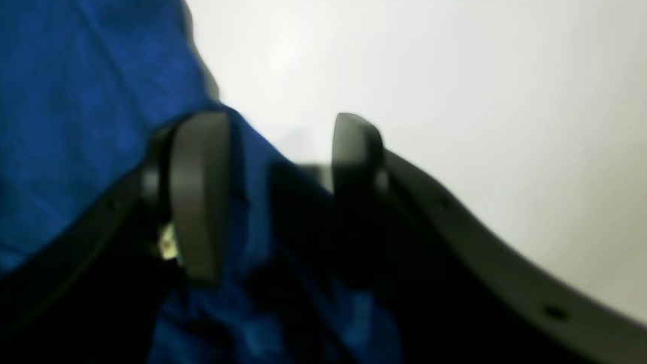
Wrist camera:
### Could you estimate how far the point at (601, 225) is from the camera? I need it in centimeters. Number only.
14.6

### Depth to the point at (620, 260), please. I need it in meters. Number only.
0.148

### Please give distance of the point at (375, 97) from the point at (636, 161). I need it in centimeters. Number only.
9.2

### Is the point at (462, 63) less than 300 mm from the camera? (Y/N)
Y.

